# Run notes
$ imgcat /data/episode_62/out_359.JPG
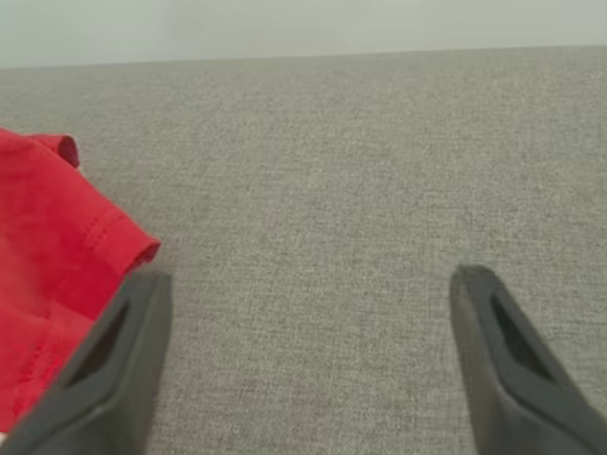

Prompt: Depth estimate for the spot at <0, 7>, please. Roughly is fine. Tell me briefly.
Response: 24 inches, roughly.

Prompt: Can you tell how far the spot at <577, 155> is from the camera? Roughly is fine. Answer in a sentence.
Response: I'd estimate 11 inches.

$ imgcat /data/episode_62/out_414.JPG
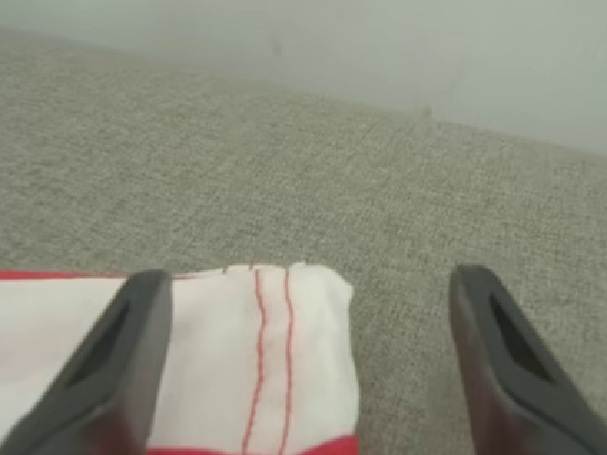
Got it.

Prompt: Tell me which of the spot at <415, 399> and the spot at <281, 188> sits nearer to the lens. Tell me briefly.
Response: Going with the spot at <415, 399>.

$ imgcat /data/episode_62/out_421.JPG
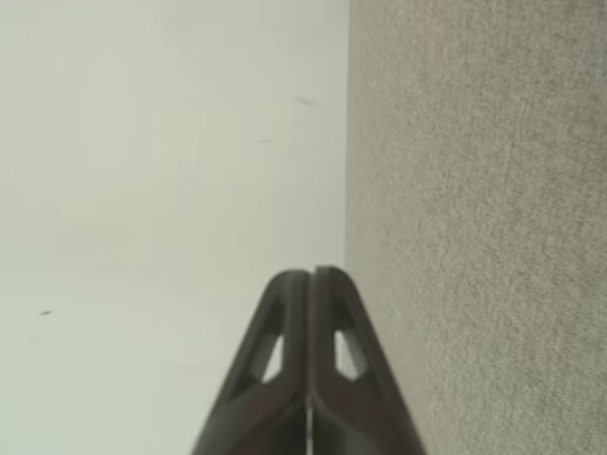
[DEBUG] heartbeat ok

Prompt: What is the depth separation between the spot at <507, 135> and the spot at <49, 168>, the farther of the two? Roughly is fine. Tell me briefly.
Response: Around 14 inches, I think.

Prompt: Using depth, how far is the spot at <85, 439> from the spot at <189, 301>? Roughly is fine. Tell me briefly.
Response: Estimated: 6 inches.

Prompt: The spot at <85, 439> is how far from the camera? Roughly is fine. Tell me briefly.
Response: Maybe 25 inches.

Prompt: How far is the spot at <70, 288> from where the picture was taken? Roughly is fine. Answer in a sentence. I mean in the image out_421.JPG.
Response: That's 24 inches.

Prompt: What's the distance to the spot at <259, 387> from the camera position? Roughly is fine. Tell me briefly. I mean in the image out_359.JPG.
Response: Roughly 8 inches from the viewpoint.

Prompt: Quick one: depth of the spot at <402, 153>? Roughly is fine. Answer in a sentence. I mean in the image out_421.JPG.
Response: I'd say 11 inches.

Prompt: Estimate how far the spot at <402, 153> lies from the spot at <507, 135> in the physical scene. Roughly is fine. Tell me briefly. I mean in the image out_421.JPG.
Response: Straight line: 4 inches.

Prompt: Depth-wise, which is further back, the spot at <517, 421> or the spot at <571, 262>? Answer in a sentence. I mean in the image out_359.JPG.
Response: The spot at <571, 262> is the farther one.

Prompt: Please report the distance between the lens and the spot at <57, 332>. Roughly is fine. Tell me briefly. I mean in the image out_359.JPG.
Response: Maybe 7 inches.

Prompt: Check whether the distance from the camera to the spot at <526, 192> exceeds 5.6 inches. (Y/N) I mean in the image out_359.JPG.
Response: Y

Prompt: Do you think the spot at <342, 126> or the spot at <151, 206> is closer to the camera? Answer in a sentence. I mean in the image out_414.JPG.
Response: The spot at <151, 206> is in front.

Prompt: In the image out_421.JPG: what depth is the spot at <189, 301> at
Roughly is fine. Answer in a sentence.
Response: It's 25 inches away.

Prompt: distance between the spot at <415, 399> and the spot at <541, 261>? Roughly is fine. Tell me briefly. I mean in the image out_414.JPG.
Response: Roughly 2 inches.

